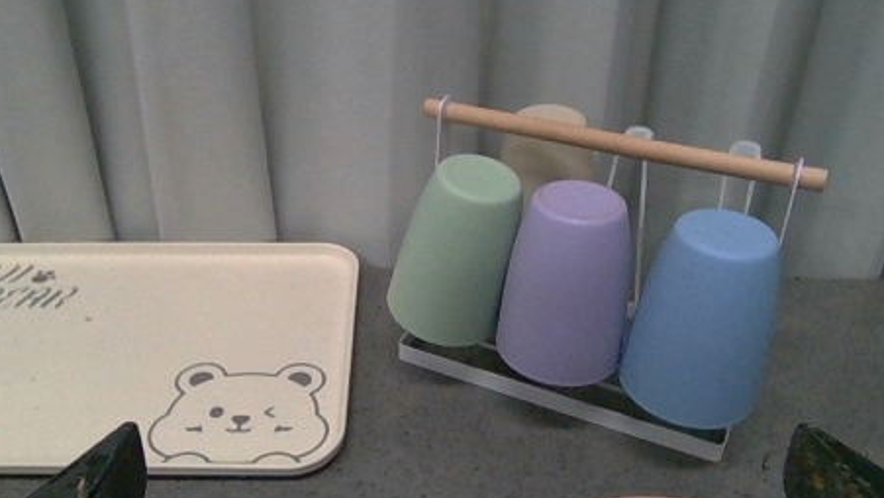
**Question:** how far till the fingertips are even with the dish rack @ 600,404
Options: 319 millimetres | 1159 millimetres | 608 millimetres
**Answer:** 319 millimetres

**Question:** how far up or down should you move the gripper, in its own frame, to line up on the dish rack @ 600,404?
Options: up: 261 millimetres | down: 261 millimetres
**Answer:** down: 261 millimetres

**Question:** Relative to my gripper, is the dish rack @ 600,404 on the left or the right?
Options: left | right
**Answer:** right

